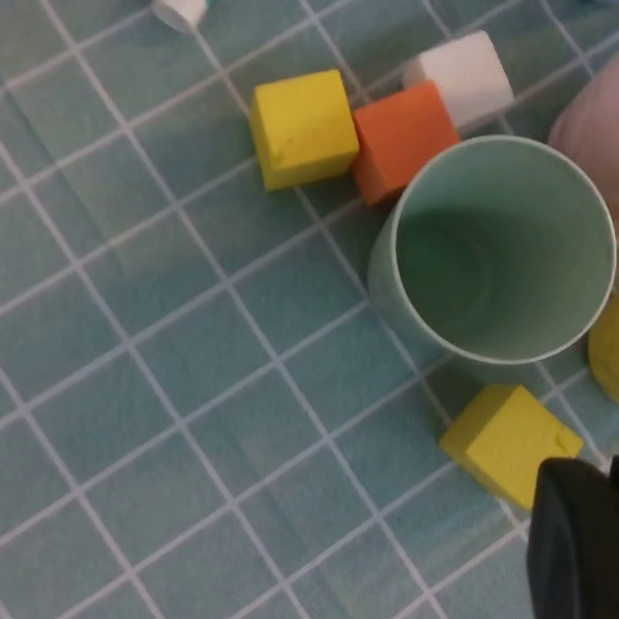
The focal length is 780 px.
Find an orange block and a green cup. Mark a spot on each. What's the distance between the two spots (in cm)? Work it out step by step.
Orange block: pixel (405, 123), depth ≈ 30.7 cm
Green cup: pixel (494, 252), depth ≈ 33.2 cm
Gap across the image ≈ 6.3 cm
Depth gap = 33.2 - 30.7 = 2.5 cm
Total distance = √(gap across the image² + depth gap²) = √(6.3² + 2.5²) = 6.8 cm
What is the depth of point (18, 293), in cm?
31.7
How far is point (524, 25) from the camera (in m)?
0.357
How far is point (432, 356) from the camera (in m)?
0.337
